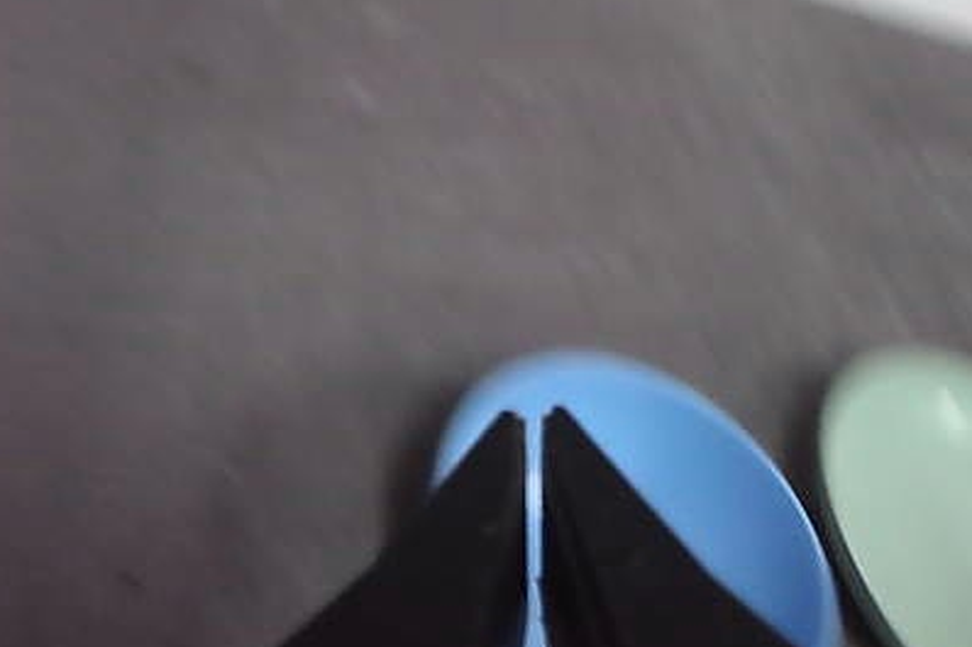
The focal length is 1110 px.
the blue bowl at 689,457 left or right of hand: right
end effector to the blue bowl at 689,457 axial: 0.237 m
